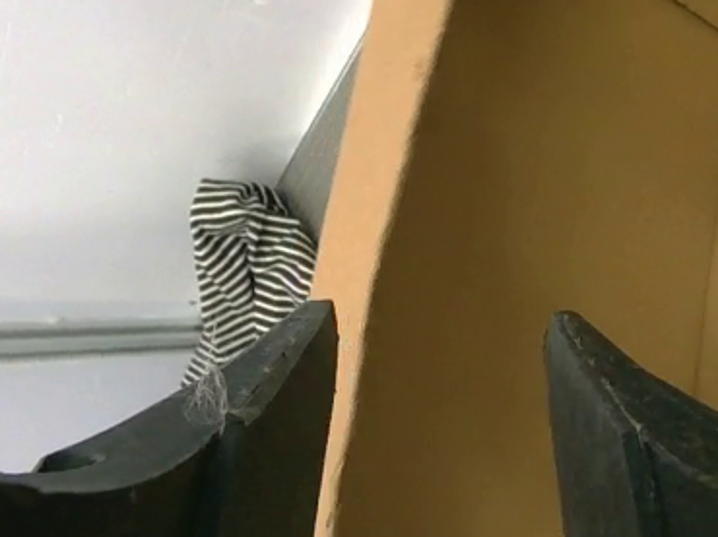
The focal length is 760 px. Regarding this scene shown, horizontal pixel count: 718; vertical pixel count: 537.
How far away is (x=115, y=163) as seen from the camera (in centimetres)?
65.7

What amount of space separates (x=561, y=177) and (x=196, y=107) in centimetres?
41.7

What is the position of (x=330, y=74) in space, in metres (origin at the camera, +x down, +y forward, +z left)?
(-0.164, 0.640, 0.023)

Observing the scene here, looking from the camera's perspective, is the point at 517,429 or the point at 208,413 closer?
the point at 208,413

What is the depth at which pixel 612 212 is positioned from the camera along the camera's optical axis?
293mm

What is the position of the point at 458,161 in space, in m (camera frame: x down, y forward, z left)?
(-0.037, 0.263, -0.035)

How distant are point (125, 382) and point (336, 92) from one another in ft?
1.33

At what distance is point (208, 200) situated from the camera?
0.65m

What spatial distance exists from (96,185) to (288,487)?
60.8 centimetres

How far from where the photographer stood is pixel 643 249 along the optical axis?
11.78 inches

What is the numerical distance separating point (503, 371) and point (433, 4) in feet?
0.44

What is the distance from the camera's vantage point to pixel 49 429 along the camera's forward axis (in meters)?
0.77

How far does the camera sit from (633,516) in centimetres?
7.6

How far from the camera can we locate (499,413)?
272mm

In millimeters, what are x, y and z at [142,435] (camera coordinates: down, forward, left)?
(18, 87, 23)

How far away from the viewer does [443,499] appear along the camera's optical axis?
0.855 feet

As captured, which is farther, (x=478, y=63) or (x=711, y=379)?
(x=711, y=379)

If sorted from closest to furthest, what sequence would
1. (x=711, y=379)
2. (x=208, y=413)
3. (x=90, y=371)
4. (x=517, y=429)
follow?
(x=208, y=413)
(x=517, y=429)
(x=711, y=379)
(x=90, y=371)

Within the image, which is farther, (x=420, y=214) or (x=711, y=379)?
(x=711, y=379)

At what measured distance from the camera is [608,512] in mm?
88

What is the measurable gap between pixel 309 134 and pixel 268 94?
1.90 inches

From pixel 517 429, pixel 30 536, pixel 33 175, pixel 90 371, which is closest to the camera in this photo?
pixel 30 536

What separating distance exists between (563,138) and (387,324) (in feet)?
0.34
